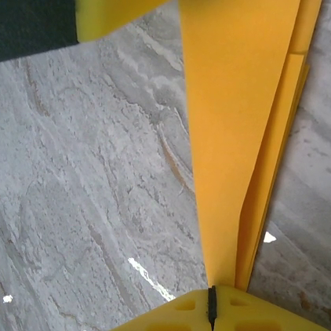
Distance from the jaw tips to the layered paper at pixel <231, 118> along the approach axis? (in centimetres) 1.4cm.
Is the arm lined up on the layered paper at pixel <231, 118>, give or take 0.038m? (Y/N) N.
